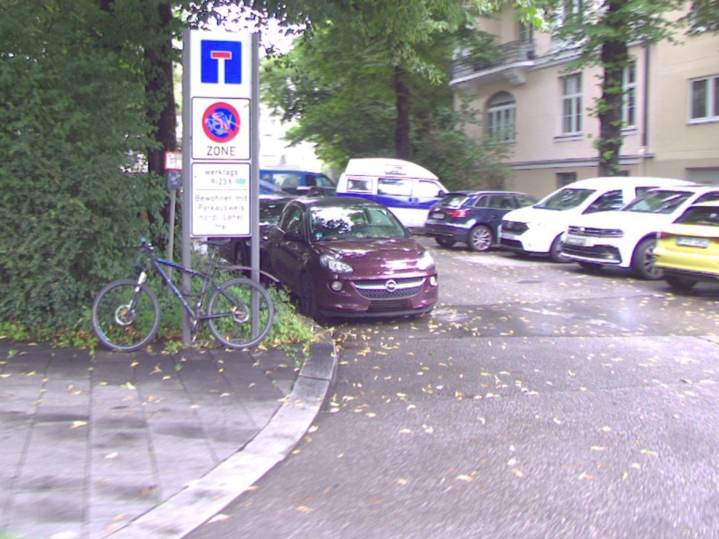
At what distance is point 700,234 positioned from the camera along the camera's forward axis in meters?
11.5

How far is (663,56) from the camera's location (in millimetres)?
25858

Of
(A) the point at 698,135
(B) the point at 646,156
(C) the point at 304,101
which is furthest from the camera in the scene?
(C) the point at 304,101

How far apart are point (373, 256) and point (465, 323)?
1302 mm

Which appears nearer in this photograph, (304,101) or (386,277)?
(386,277)

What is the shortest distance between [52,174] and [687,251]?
920cm

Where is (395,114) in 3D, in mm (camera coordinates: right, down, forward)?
(1642, -6979, 34077)

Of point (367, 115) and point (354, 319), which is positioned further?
point (367, 115)

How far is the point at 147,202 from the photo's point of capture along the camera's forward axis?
27.2ft

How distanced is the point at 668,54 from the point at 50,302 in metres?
24.1

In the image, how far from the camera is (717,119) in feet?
79.4

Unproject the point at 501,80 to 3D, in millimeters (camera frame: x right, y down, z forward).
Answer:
(6243, -8135, 33111)

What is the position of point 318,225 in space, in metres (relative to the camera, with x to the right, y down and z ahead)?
(-0.65, -0.64, 11.01)

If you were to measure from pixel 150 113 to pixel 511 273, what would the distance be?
731 cm

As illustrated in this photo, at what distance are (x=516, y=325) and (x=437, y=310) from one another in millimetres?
1345

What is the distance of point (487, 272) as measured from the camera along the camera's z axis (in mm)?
13705

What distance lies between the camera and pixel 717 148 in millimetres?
24285

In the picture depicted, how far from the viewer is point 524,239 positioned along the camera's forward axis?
16.3 meters

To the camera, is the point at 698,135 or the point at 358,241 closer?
the point at 358,241

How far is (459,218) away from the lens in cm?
1764

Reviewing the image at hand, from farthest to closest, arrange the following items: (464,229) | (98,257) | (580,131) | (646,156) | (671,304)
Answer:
(580,131) → (646,156) → (464,229) → (671,304) → (98,257)

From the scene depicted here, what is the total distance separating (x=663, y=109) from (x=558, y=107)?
5424mm

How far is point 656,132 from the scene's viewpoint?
86.7 ft
